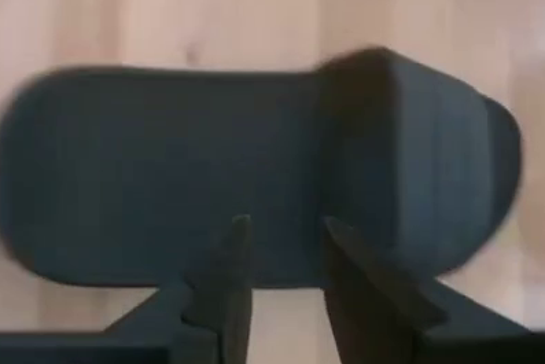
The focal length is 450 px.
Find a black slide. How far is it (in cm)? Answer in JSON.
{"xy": [142, 153], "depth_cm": 14.9}
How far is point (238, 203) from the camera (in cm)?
16.0
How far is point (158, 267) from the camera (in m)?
0.15
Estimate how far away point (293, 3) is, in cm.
21.8
